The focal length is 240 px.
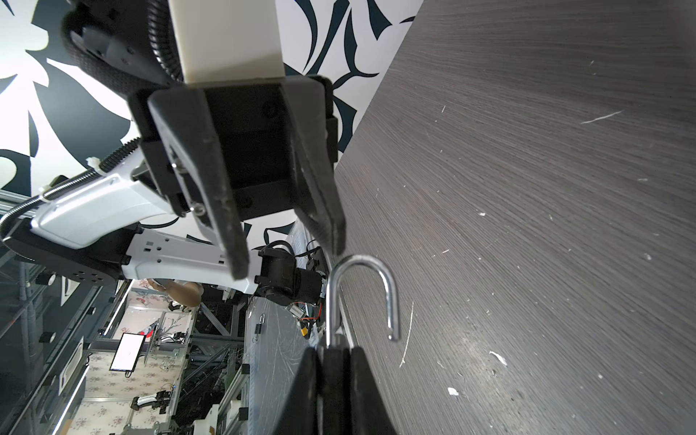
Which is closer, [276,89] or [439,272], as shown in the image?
[276,89]

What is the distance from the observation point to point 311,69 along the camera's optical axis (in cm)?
58.0

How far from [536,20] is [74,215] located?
571mm

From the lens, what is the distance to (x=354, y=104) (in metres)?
0.644

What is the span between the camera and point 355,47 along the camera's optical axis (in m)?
0.573

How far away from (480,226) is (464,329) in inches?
4.13

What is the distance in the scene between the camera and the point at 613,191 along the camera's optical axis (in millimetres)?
187

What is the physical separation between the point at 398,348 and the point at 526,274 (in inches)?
6.83

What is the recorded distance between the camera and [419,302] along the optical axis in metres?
0.312

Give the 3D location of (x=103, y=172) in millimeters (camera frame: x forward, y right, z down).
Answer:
(256, -240, -48)

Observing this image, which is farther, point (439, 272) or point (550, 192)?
point (439, 272)

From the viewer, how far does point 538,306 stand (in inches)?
8.16

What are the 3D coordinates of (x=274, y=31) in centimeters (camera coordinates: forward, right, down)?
(12.0, -2.8, -8.7)

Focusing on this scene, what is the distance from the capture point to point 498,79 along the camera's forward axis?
301 millimetres

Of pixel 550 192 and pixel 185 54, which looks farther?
pixel 550 192

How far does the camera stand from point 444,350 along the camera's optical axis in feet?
0.877

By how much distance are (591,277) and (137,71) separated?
34.8cm

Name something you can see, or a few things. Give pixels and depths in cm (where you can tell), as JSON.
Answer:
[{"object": "padlock", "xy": [332, 308]}, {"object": "tabletop", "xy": [527, 189], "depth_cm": 24.0}]
